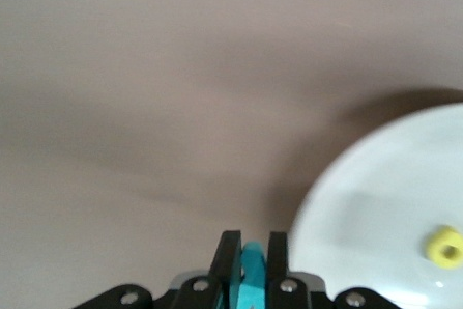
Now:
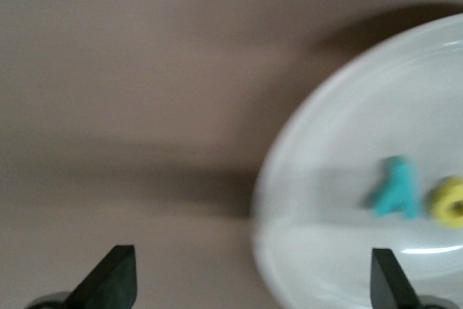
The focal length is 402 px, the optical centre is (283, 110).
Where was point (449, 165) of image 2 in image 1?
[445, 215]
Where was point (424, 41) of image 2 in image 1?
[443, 118]
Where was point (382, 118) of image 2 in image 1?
[401, 169]
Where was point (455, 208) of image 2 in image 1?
[446, 252]
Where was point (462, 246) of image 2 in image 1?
[448, 284]
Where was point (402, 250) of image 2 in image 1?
[399, 279]
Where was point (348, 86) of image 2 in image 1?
[382, 141]
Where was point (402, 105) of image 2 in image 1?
[418, 161]
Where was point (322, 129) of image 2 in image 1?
[356, 169]
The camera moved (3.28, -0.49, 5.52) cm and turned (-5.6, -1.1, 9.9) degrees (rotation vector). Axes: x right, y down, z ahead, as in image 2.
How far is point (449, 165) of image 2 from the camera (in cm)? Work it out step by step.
In image 1: (445, 215)
Lens distortion: small
Without the rotation = (445, 215) rotated by (5.6, 1.1, -9.9) degrees = (463, 145)
Parallax in y = 145 − 165 = -20 px
Pixels from centre = 145 − 110 = 35 px
Depth = (focal length × move down − pixels from centre × move ahead) / parallax = (402 × (-0.49) − 35 × 5.52) / (-20) = (-196.98 − 193.2) / (-20) = -390.18 / (-20) = 19.5 cm
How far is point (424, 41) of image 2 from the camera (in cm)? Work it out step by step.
In image 1: (443, 118)
Lens distortion: small
Without the rotation = (443, 118) rotated by (5.6, 1.1, -9.9) degrees = (449, 50)
Parallax in x = 449 − 424 = 25 px
Pixels from centre = 449 − 283 = 166 px
Depth = (focal length × move right − pixels from centre × move ahead) / parallax = (402 × 3.28 − 166 × 5.52) / 25 = (1318.56 − 916.32) / 25 = 402.24 / 25 = 16.1 cm
